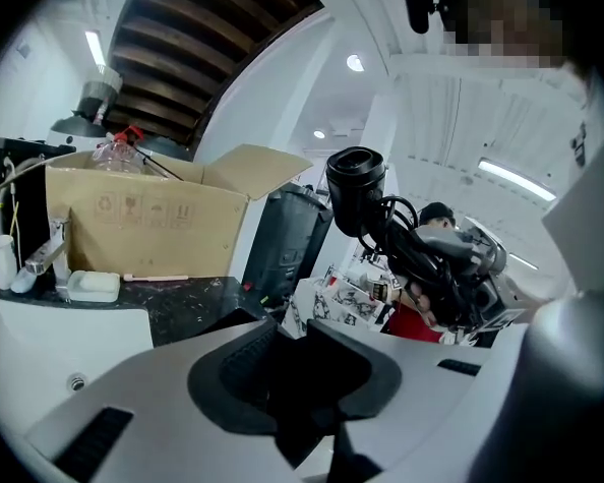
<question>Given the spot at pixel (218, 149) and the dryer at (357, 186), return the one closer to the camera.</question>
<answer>the dryer at (357, 186)</answer>
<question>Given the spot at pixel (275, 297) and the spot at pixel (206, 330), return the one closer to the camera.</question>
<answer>the spot at pixel (206, 330)</answer>
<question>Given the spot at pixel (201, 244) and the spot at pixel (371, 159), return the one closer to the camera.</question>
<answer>the spot at pixel (371, 159)</answer>
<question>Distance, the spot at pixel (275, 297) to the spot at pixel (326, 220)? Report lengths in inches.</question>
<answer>roughly 36.2 inches</answer>
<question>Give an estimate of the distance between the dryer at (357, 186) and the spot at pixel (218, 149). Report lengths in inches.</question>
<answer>roughly 55.0 inches</answer>
